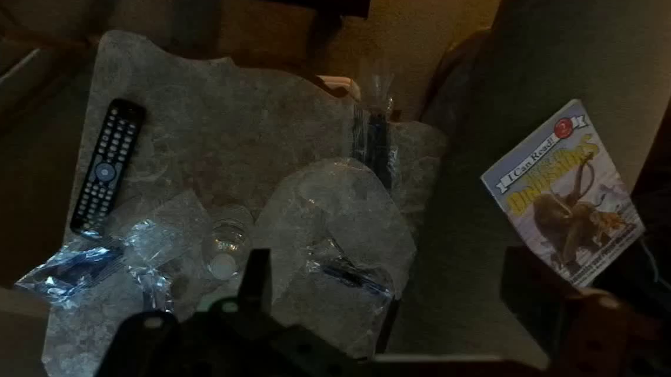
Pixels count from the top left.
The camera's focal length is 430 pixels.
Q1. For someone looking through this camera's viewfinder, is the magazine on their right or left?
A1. right

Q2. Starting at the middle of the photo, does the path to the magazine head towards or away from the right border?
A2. towards

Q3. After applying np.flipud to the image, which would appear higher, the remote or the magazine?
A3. the magazine

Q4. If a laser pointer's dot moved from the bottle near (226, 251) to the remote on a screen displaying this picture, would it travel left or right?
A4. left

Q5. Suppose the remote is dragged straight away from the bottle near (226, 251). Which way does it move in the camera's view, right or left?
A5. left

